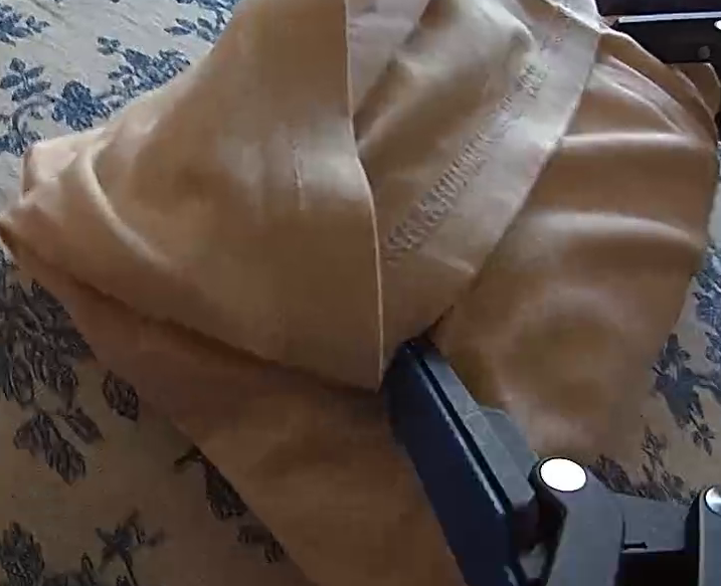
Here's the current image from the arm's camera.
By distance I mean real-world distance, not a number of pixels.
measured distance the spot at (437, 414) to the spot at (100, 447) = 8.1 cm
lens-to-spot at (160, 189) distance = 11.7 cm
farther from camera (the spot at (100, 447) vs the spot at (437, 414)) = the spot at (100, 447)
the spot at (253, 29) depth from viewpoint = 12.0 cm
depth reading for the spot at (161, 283) = 11.4 cm
the spot at (618, 390) behind the spot at (191, 200) (depth) = 2.6 cm
